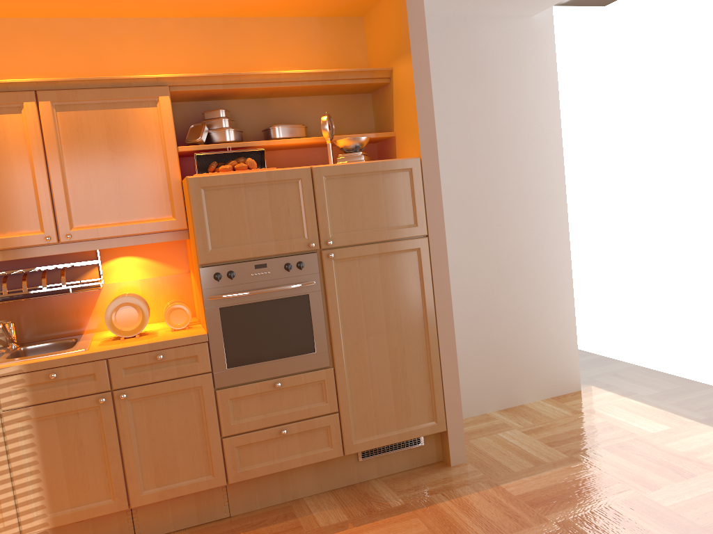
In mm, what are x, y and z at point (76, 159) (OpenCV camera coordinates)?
(-1335, -512, 2941)

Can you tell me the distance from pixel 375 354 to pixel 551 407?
5.24 ft

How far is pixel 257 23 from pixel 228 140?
2.52 ft

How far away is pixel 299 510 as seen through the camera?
3.10 meters

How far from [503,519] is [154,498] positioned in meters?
1.61

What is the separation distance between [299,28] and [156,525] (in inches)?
109

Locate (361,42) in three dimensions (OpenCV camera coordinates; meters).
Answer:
(0.03, -1.35, 3.72)

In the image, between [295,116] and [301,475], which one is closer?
[301,475]

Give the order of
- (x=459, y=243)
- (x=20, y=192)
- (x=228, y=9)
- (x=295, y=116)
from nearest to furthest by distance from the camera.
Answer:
(x=20, y=192)
(x=228, y=9)
(x=295, y=116)
(x=459, y=243)

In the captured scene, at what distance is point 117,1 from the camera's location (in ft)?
9.93

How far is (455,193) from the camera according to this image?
3987mm

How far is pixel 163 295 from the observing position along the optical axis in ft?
11.2

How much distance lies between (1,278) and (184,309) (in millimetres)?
957

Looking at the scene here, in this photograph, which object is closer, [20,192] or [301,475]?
[20,192]

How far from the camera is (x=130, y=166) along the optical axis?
3.02m

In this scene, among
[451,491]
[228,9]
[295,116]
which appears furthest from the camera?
[295,116]

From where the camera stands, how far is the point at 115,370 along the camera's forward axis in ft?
9.16

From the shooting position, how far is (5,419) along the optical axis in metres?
2.65

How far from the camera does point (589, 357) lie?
5222 mm

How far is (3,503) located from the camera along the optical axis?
8.76 feet

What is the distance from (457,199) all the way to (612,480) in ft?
6.13

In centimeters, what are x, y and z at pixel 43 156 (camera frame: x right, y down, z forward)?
(-146, -52, 288)
